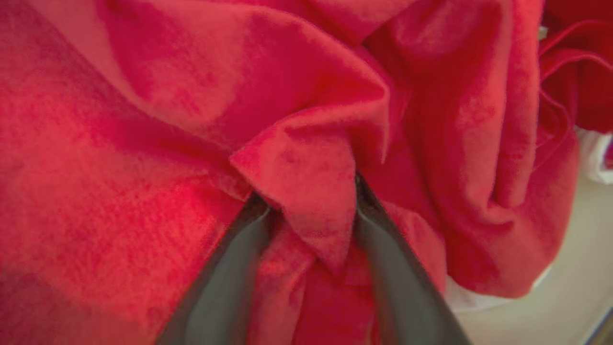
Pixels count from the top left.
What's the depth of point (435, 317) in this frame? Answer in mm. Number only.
54
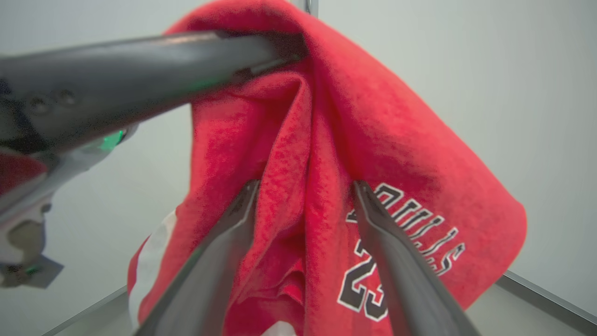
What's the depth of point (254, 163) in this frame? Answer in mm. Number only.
105
